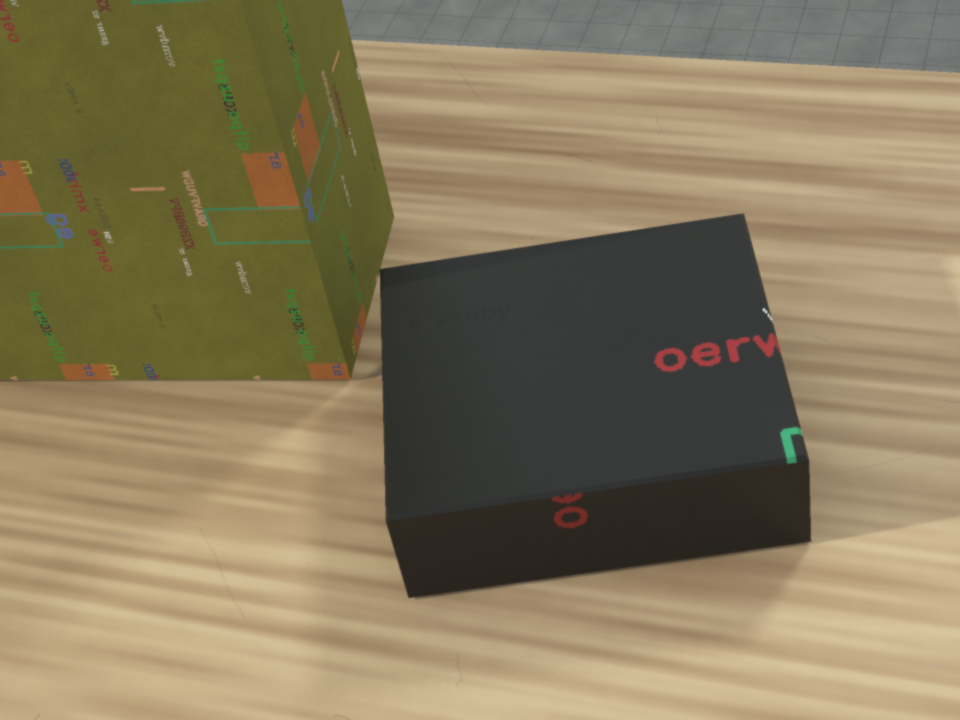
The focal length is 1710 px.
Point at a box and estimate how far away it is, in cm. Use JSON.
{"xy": [586, 409], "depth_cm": 33.8}
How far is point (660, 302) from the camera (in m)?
0.356
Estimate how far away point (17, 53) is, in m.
0.336
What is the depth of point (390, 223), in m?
0.426
